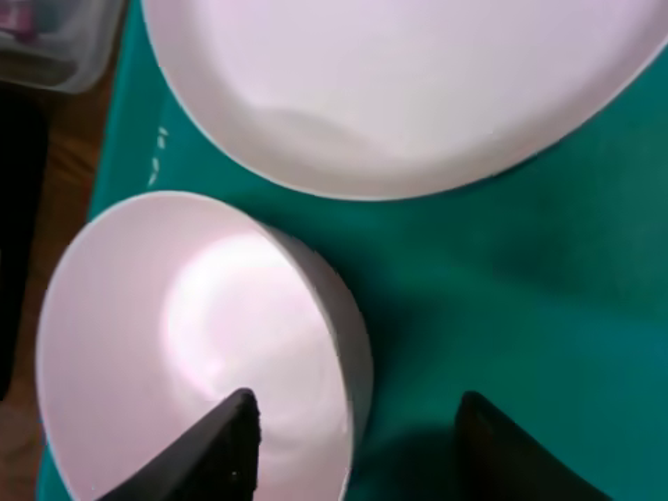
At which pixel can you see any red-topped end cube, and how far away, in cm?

Not visible.

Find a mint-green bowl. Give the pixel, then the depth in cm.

Not in this picture.

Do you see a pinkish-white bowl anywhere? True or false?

True.

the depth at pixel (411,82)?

15.0 cm.

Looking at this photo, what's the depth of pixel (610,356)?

12.9 cm.

